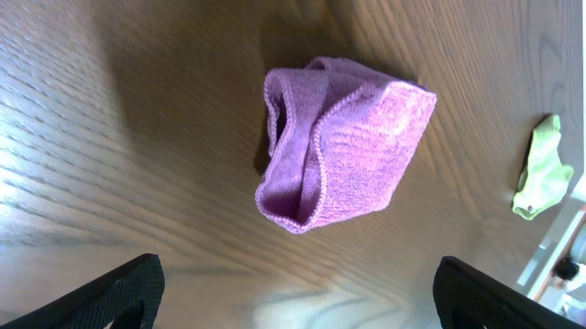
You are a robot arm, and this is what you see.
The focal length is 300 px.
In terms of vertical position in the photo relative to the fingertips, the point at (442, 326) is further down.
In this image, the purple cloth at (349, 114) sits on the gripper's right.
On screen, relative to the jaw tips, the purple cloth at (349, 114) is higher.
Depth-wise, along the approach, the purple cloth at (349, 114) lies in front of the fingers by 4 in.
